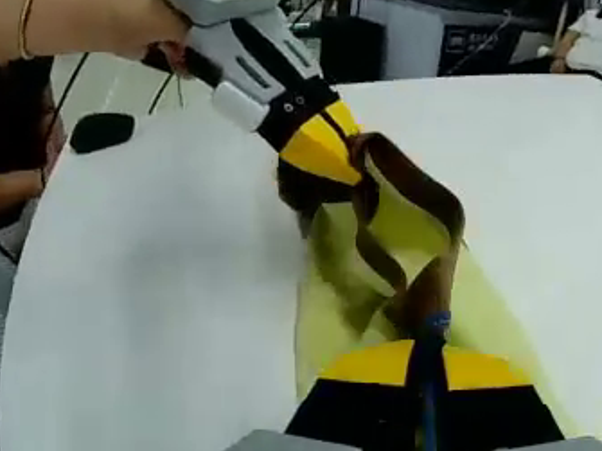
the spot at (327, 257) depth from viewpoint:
27.9 centimetres
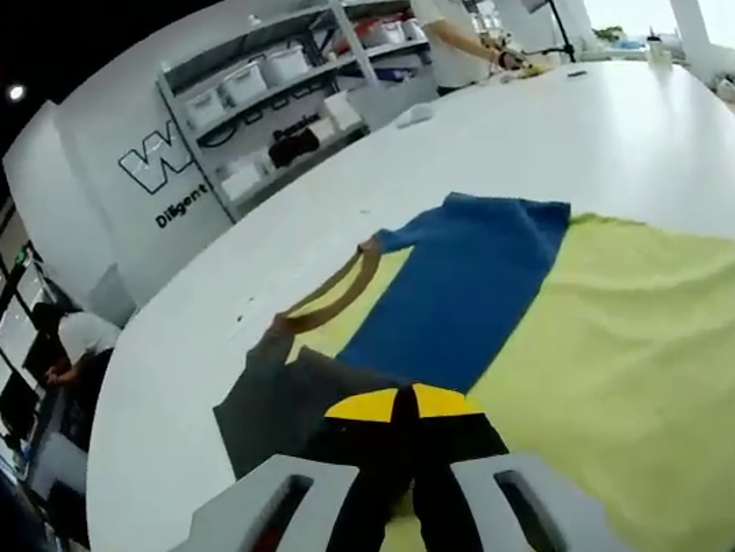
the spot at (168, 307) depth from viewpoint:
55.8 centimetres
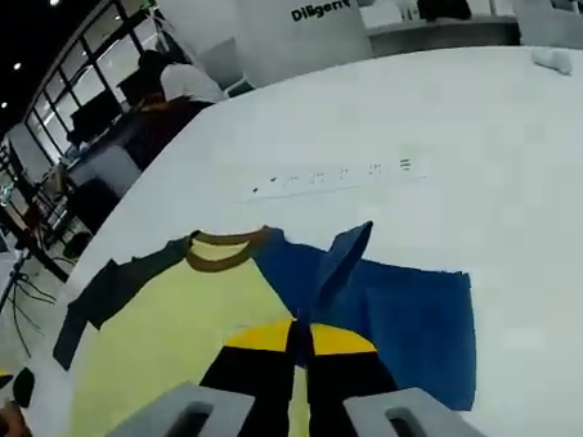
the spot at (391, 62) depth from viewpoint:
65.6 centimetres
